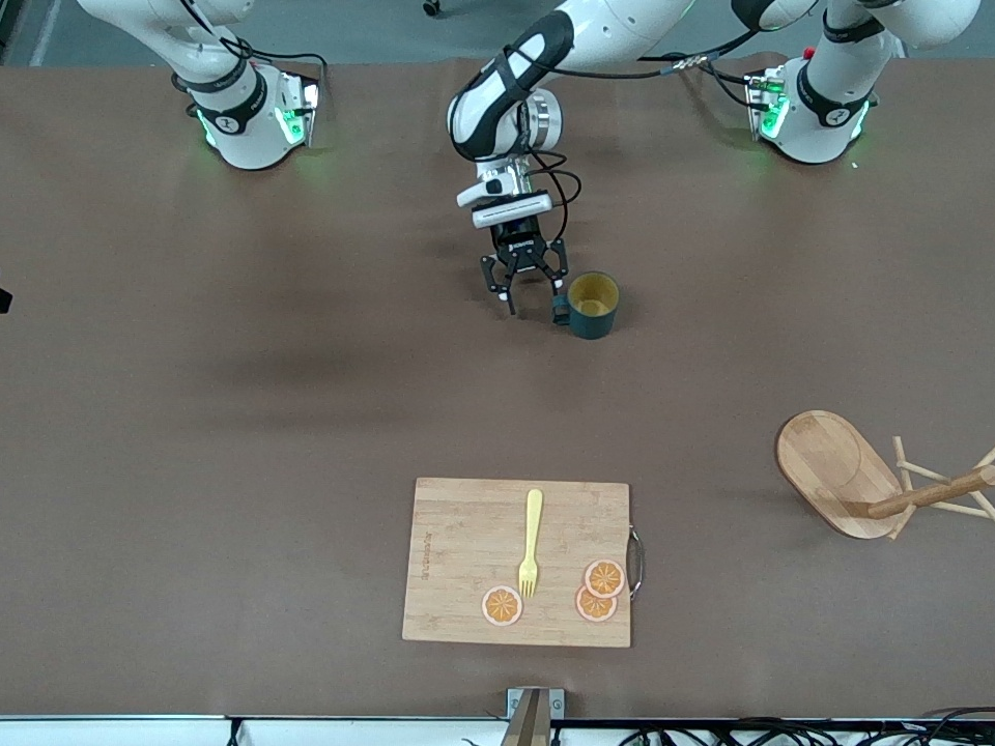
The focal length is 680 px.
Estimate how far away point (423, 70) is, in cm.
136.8
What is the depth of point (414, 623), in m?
0.987
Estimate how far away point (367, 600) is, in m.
1.016
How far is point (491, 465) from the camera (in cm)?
108.7
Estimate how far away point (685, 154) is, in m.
1.288
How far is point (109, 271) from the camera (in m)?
1.216
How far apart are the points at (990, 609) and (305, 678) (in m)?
0.997
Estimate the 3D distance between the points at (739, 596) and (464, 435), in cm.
48.2
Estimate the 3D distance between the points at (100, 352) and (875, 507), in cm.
127.9
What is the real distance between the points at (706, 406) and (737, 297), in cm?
21.0
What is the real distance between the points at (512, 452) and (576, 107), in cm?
68.9
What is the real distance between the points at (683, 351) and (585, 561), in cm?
38.5
